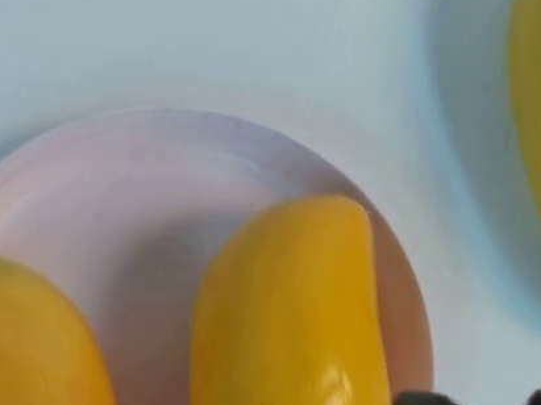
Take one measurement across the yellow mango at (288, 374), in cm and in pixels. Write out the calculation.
Physical size ≈ 6.1 cm
Edge pixels: (191, 374), (386, 374)
Size in pixels = 386 - 191 = 195 px
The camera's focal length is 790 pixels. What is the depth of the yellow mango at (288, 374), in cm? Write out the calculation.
Distance = focal length · physical size / size in pixels = 790 · 6.1 / 195 = 24.7 cm
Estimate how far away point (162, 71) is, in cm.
31.0
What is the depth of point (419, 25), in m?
0.31
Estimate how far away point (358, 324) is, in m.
0.24
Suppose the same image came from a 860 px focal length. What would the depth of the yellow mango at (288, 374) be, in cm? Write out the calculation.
Distance = focal length · physical size / size in pixels = 860 · 6.1 / 195 = 26.9 cm
